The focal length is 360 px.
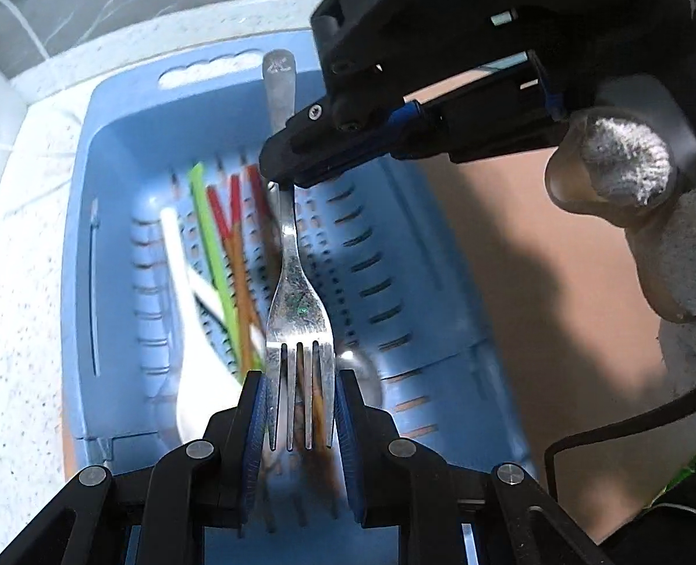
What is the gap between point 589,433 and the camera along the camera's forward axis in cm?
17.8

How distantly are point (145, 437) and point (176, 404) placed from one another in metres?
0.028

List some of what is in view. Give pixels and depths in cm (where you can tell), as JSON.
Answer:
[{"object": "metal fork", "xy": [299, 304], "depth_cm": 13.0}, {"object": "green stick", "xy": [212, 246], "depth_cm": 21.3}, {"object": "speckled white desk", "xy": [11, 345], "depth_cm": 17.6}, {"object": "white spoon", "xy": [191, 345], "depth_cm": 18.3}, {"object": "white knit glove", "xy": [686, 228]}, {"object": "blue basket", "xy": [116, 147], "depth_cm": 18.1}]

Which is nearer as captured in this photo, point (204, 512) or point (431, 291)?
point (204, 512)

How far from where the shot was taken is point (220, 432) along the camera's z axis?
0.082 m

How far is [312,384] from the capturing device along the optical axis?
0.124 m

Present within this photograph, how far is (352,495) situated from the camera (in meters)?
0.072

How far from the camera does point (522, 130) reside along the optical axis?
0.106 meters

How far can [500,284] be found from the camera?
0.696 ft

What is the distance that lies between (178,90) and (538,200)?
261mm

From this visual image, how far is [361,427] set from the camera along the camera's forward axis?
0.288 feet

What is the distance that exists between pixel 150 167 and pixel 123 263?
0.246 feet

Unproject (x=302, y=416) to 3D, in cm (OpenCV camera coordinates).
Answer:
(-1.5, 4.8, 12.0)

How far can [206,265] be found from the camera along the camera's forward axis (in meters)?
0.211

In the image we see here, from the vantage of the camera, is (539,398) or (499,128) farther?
(539,398)

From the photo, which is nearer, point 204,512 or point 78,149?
point 204,512

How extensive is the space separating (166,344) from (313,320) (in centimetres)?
11.4

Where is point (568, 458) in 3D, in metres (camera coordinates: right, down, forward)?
(0.142, 0.106, 0.172)
